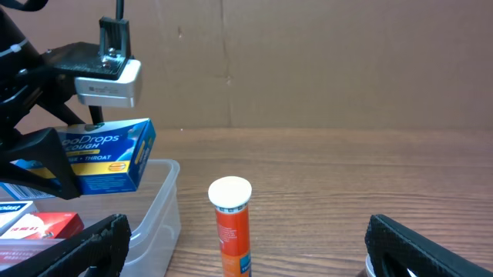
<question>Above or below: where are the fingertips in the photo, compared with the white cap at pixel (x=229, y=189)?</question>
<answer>below</answer>
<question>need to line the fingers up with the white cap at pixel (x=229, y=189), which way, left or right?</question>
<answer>left</answer>
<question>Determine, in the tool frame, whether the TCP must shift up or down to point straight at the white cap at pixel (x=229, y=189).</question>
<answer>down</answer>
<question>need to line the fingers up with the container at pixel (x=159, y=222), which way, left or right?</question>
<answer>left</answer>
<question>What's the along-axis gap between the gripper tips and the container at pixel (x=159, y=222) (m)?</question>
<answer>roughly 0.117 meters</answer>
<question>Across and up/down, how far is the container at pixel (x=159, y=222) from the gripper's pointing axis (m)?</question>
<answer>left 0.084 meters, then down 0.109 meters</answer>
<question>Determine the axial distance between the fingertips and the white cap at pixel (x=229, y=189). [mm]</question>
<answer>roughly 92 millimeters</answer>
